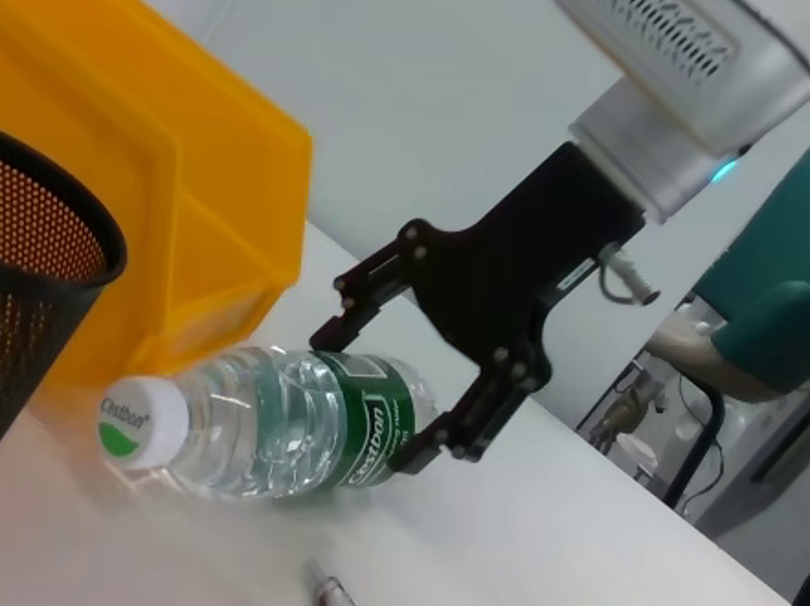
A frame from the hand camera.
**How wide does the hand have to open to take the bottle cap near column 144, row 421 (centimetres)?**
About 3.1 cm, judging by the image.

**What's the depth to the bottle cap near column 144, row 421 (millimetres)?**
386 mm from the camera.

